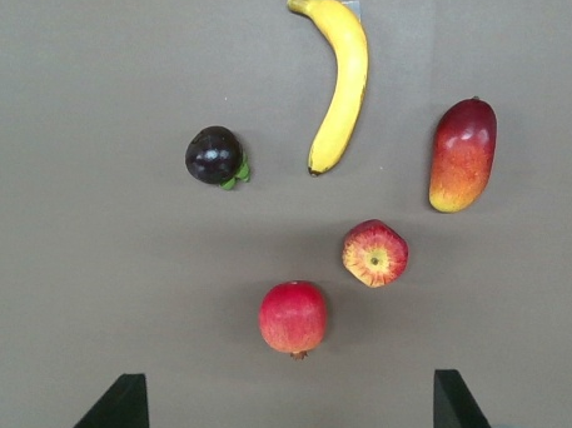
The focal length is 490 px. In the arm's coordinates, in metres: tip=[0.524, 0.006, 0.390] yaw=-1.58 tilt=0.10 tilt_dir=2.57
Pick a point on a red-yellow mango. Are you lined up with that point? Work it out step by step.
Red-yellow mango: at (464, 155)
Spot straight below the gripper: (334, 193)
Gap right in the picture ≈ 0.133 m
Gap up in the picture ≈ 0.047 m
Picture right, in the arm's axes = (cos(yaw), sin(yaw)) = (cos(-1.58), sin(-1.58)) = (-0.009, -1.000)
Picture up, in the arm's axes = (-sin(yaw), cos(yaw)) = (1.000, -0.009)
Move = gap right * picture right + gap up * picture up = 0.133 * (-0.009, -1.000) + 0.047 * (1.000, -0.009) = (0.046, -0.133) m
Target = tip + move = (0.524, 0.006) + (0.046, -0.133) = (0.570, -0.127) m
Distance to move = sqrt(0.046^2 + (-0.133)^2) = 0.141 m
Lined up (within 0.02 m)? 0.141 >= 0.02, so no
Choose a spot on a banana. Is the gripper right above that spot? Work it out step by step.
Banana: at (342, 81)
Spot straight below the gripper: (334, 193)
Gap right in the picture ≈ 0.011 m
Gap up in the picture ≈ 0.122 m
Picture right, in the arm's axes = (cos(yaw), sin(yaw)) = (cos(-1.58), sin(-1.58)) = (-0.009, -1.000)
Picture up, in the arm's axes = (-sin(yaw), cos(yaw)) = (1.000, -0.009)
Move = gap right * picture right + gap up * picture up = 0.011 * (-0.009, -1.000) + 0.122 * (1.000, -0.009) = (0.122, -0.012) m
Target = tip + move = (0.524, 0.006) + (0.122, -0.012) = (0.646, -0.006) m
Distance to move = sqrt(0.122^2 + (-0.012)^2) = 0.123 m
Lined up (within 0.02 m)? 0.123 >= 0.02, so no
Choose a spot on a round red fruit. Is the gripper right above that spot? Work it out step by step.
Round red fruit: at (293, 318)
Spot straight below the gripper: (334, 193)
Gap right in the picture ≈ -0.043 m
Gap up in the picture ≈ -0.122 m
Picture right, in the arm's axes = (cos(yaw), sin(yaw)) = (cos(-1.58), sin(-1.58)) = (-0.009, -1.000)
Picture up, in the arm's axes = (-sin(yaw), cos(yaw)) = (1.000, -0.009)
Move = gap right * picture right + gap up * picture up = -0.043 * (-0.009, -1.000) + (-0.122) * (1.000, -0.009) = (-0.122, 0.044) m
Target = tip + move = (0.524, 0.006) + (-0.122, 0.044) = (0.402, 0.050) m
Distance to move = sqrt((-0.122)^2 + 0.044^2) = 0.130 m
Lined up (within 0.02 m)? 0.130 >= 0.02, so no
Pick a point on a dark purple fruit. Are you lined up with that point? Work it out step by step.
Dark purple fruit: at (217, 155)
Spot straight below the gripper: (334, 193)
Gap right in the picture ≈ -0.119 m
Gap up in the picture ≈ 0.049 m
Picture right, in the arm's axes = (cos(yaw), sin(yaw)) = (cos(-1.58), sin(-1.58)) = (-0.009, -1.000)
Picture up, in the arm's axes = (-sin(yaw), cos(yaw)) = (1.000, -0.009)
Move = gap right * picture right + gap up * picture up = -0.119 * (-0.009, -1.000) + 0.049 * (1.000, -0.009) = (0.050, 0.119) m
Target = tip + move = (0.524, 0.006) + (0.050, 0.119) = (0.574, 0.125) m
Distance to move = sqrt(0.050^2 + 0.119^2) = 0.129 m
Lined up (within 0.02 m)? 0.129 >= 0.02, so no
